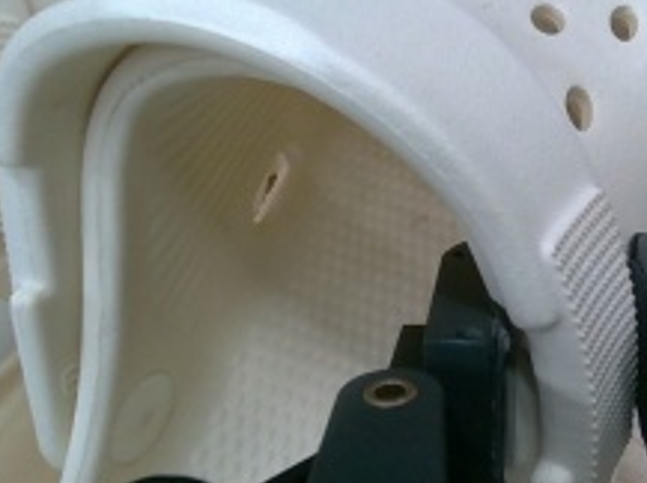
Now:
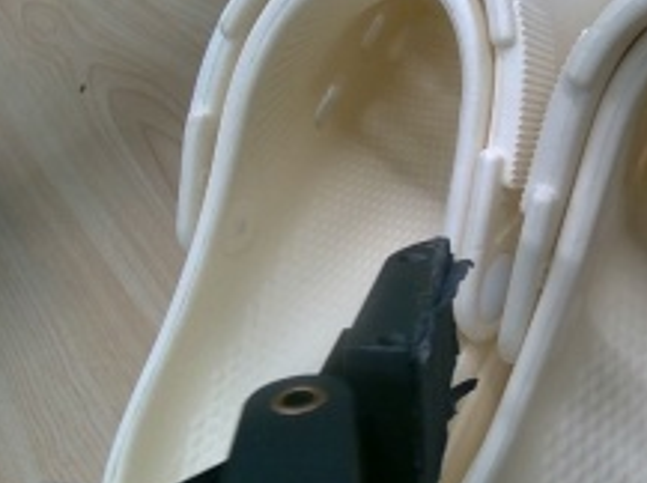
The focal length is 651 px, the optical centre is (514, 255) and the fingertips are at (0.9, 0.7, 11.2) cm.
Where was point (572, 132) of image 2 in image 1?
[37, 217]
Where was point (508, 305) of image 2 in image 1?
[36, 419]
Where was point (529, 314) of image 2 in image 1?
[67, 424]
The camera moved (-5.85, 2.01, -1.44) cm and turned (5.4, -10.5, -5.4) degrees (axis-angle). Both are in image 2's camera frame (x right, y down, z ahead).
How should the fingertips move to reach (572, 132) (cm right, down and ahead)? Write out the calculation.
In image 1: (37, 217)
Lens distortion: small
Without the rotation = (37, 217) rotated by (-5.4, 10.5, 5.4) degrees = (204, 245)
Shift in x = 204 - 572 = -368 px
Pixels from centre = 204 - 514 = -310 px
Depth = (focal length * move right - pixels from centre * move ahead) / shift = (651 * (-5.85) - (-310) * (-1.44)) / (-368) = (-3808.35 - 446.4) / (-368) = -4254.75 / (-368) = 11.6 cm
Right of the camera = (x - centre x) * depth / focal length = (572 - 514) * 11.6 / 651 = 1.0 cm
Down from the camera = (y - centre y) * depth / focal length = (132 - 255) * 11.6 / 651 = -2.2 cm
Offset = (right, down, depth) - fingertips = (1.0, -2.2, 11.6) - (0.9, 0.7, 11.2) = (0.1, -2.9, 0.4) cm
Is that point where the fingertips would close? no
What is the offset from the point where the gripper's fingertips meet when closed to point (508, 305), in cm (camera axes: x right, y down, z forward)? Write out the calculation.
In image 1: (36, 419)
Lens distortion: small
Without the rotation = (36, 419) rotated by (-5.4, 10.5, 5.4) degrees = (177, 427)
Shift in x = 177 - 508 = -331 px
Pixels from centre = 177 - 514 = -337 px
Depth = (focal length * move right - pixels from centre * move ahead) / shift = (651 * (-5.85) - (-337) * (-1.44)) / (-331) = (-3808.35 - 485.28) / (-331) = -4293.63 / (-331) = 13.0 cm
Right of the camera = (x - centre x) * depth / focal length = (508 - 514) * 13.0 / 651 = -0.1 cm
Down from the camera = (y - centre y) * depth / focal length = (305 - 255) * 13.0 / 651 = 1.0 cm
Offset = (right, down, depth) - fingertips = (-0.1, 1.0, 13.0) - (0.9, 0.7, 11.2) = (-1.0, 0.3, 1.8) cm
Is that point where the fingertips would close? no
